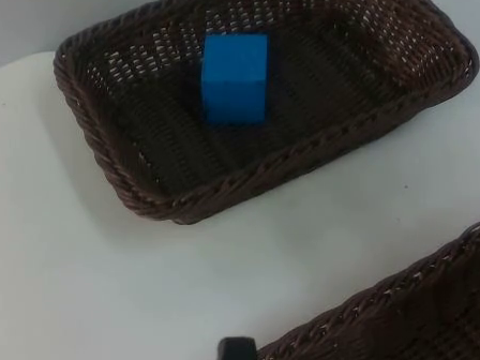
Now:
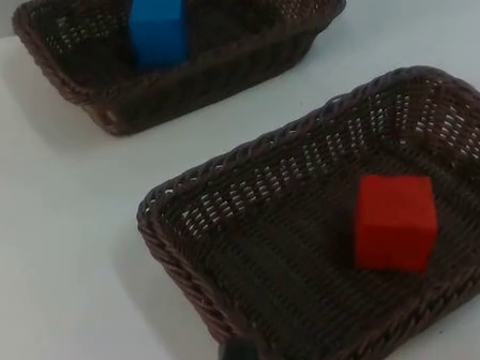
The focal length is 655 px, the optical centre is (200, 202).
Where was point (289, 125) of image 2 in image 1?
[410, 271]
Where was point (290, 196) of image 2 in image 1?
[400, 345]
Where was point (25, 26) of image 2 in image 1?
[71, 79]
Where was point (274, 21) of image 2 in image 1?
[375, 59]
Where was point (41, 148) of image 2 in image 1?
[90, 232]
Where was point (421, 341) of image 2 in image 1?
out of view
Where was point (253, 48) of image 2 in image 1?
[360, 135]
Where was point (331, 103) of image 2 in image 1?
[464, 239]
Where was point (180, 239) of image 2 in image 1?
out of view
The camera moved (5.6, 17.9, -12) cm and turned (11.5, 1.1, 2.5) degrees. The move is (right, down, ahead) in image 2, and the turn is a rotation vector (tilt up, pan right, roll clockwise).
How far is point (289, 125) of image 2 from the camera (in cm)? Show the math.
In image 1: (410, 271)
Lens distortion: small
With the camera's turn undone = (410, 271) rotated by (-11.5, -1.1, -2.5) degrees = (410, 398)
Parallax in y = 398 − 125 = 273 px
Pixels from centre = 398 − 202 = 196 px
Depth = (focal length × move down − pixels from centre × move ahead) / parallax = (655 × 17.9 − 196 × (-12)) / 273 = (11724.5 − (-2352)) / 273 = 14076.5 / 273 = 51.6 cm
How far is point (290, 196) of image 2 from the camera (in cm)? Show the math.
In image 1: (400, 345)
Lens distortion: small
With the camera's turn undone = (400, 345) rotated by (-11.5, -1.1, -2.5) degrees = (408, 480)
Parallax in y = 480 − 196 = 284 px
Pixels from centre = 480 − 202 = 278 px
Depth = (focal length × move down − pixels from centre × move ahead) / parallax = (655 × 17.9 − 278 × (-12)) / 284 = (11724.5 − (-3336)) / 284 = 15060.5 / 284 = 53.0 cm
